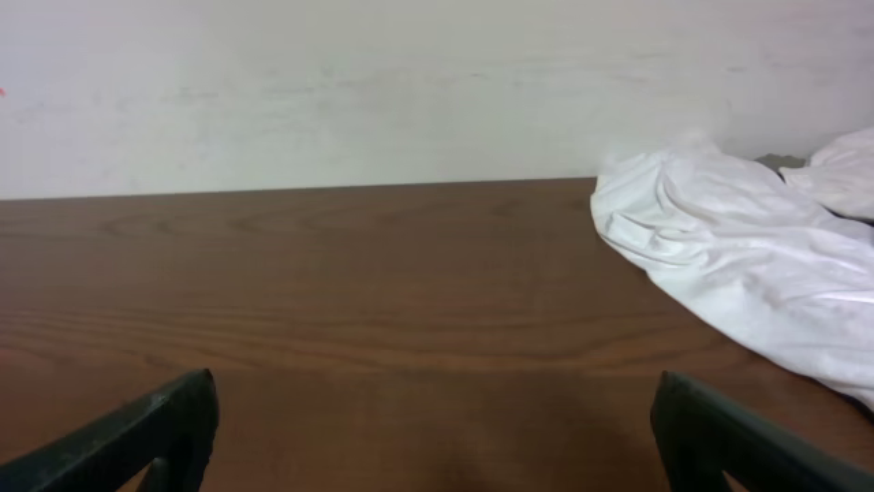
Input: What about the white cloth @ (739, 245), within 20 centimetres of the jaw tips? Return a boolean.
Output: false
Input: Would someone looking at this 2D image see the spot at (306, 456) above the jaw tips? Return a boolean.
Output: false
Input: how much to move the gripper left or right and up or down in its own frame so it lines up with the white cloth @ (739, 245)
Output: 26.2 centimetres right, 8.7 centimetres down
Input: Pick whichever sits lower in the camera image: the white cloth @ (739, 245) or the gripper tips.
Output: the gripper tips
